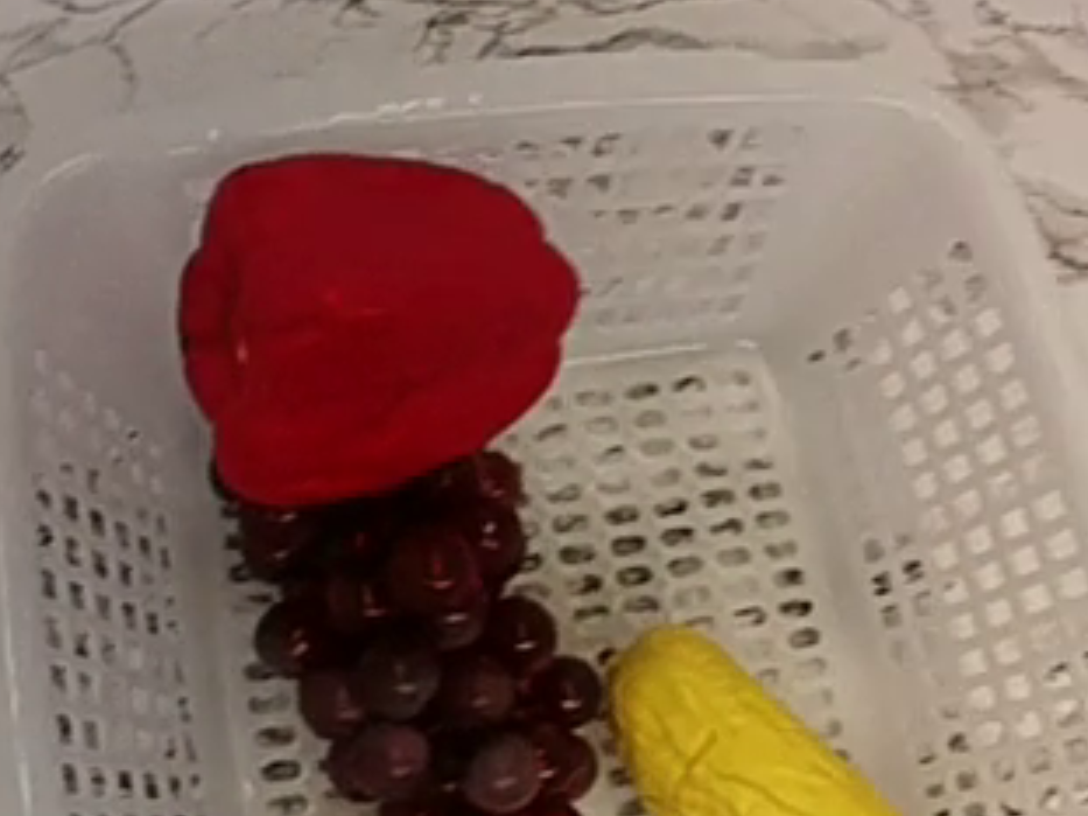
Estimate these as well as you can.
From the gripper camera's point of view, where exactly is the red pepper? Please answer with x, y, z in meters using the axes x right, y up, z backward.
(-0.037, 0.028, -0.241)
